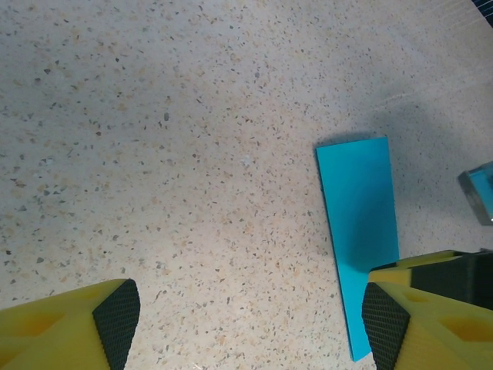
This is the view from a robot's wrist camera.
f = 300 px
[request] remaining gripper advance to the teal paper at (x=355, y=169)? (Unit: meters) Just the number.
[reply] 0.191
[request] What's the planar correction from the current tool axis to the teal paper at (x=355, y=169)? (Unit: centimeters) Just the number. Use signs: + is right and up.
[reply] 9.7, -4.2
